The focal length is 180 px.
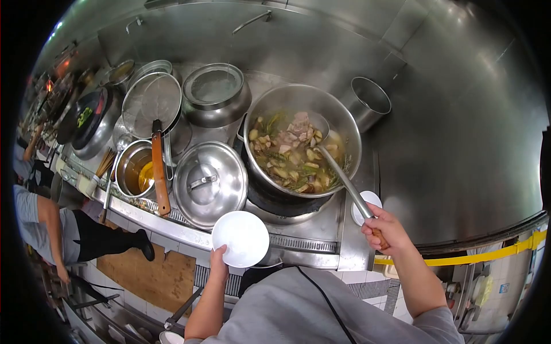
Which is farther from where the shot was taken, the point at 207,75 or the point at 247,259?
the point at 207,75

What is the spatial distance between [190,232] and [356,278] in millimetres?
1642

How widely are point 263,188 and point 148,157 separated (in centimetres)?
54.0

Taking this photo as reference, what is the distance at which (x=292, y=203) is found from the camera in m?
0.695

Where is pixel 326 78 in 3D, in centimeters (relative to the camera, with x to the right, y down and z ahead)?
(28.0, -60.2, 102.8)

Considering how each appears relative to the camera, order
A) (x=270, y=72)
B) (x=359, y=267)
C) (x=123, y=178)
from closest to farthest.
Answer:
(x=123, y=178) → (x=359, y=267) → (x=270, y=72)

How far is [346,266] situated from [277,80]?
1130 mm

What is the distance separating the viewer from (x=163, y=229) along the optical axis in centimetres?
60.8

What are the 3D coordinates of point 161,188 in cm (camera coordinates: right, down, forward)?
(-38.0, 5.8, 45.1)

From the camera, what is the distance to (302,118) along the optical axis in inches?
22.87

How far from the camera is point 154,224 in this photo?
0.600 meters

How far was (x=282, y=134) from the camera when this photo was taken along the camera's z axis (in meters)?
0.592

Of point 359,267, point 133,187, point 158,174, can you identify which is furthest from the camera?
point 359,267

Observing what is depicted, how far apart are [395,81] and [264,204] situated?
942 millimetres

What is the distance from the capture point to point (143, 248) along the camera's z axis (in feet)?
3.666

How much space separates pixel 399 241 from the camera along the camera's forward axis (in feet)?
0.999

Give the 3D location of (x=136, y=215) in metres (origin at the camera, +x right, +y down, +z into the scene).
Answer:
(-0.665, 0.207, 0.570)

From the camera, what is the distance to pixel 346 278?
4.733 ft

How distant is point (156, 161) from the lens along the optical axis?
491 mm

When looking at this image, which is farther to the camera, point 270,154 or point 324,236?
point 324,236

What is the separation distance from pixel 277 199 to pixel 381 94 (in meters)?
0.811

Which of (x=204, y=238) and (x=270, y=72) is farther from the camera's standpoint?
(x=270, y=72)

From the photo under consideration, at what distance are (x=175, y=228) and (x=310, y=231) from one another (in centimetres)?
61.7
